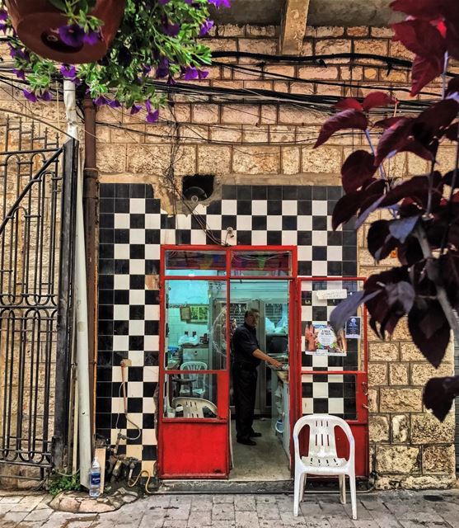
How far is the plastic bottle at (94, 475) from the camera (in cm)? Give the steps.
Endpoints: (95, 457), (95, 497)
Real size ≈ 37.9 cm
Apparent size = 497 - 457 = 40 px
Focal length ≈ 470 px
Distance from the camera = focal length × real size / apparent size = 470 × 37.9 / 40 = 445.3 cm
